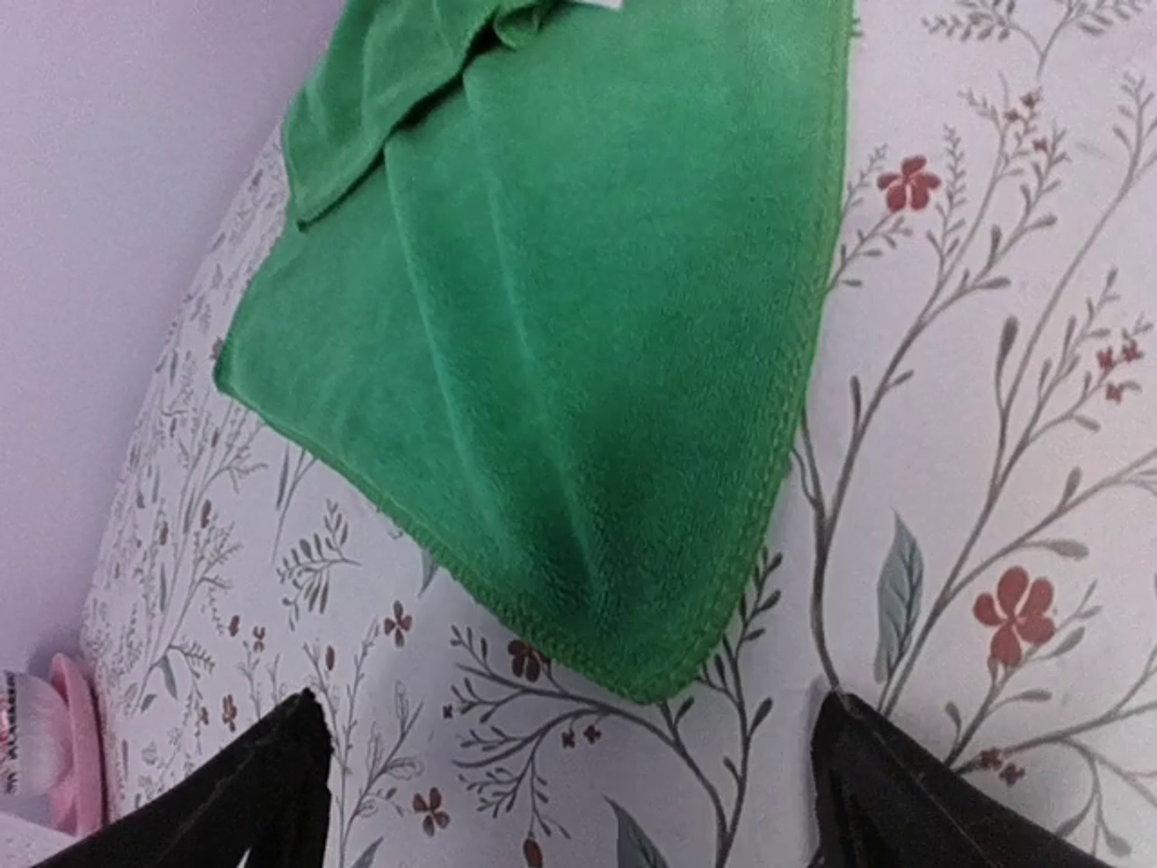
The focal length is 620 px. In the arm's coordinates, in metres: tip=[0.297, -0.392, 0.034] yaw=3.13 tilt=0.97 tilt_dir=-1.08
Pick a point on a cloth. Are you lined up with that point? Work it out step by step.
Cloth: at (255, 800)
Where the gripper would land if lowered straight down: (654, 720)
Gap right in the image ≈ -0.021 m
Gap up in the image ≈ -0.009 m
Image right, in the arm's axes = (cos(yaw), sin(yaw)) = (cos(3.13), sin(3.13)) = (-1.000, 0.012)
Image up, in the arm's axes = (-sin(yaw), cos(yaw)) = (-0.012, -1.000)
Move = gap right · image right + gap up · image up = -0.021 · (-1.000, 0.012) + (-0.009) · (-0.012, -1.000) = (0.021, 0.009) m
New position = tip + move = (0.297, -0.392) + (0.021, 0.009) = (0.318, -0.383) m
Distance to move = √(0.021² + 0.009²) = 0.023 m
Lined up (within 0.02 m)? 0.023 ≥ 0.02, so no
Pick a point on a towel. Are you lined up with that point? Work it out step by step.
Towel: at (536, 330)
Where the gripper would land if lowered straight down: (654, 720)
Gap right in the image ≈ -0.025 m
Gap up in the image ≈ 0.092 m
Image right, in the arm's axes = (cos(yaw), sin(yaw)) = (cos(3.13), sin(3.13)) = (-1.000, 0.012)
Image up, in the arm's axes = (-sin(yaw), cos(yaw)) = (-0.012, -1.000)
Move = gap right · image right + gap up · image up = -0.025 · (-1.000, 0.012) + 0.092 · (-0.012, -1.000) = (0.024, -0.092) m
New position = tip + move = (0.297, -0.392) + (0.024, -0.092) = (0.321, -0.484) m
Distance to move = √(0.024² + (-0.092)²) = 0.095 m
Lined up (within 0.02 m)? 0.095 ≥ 0.02, so no
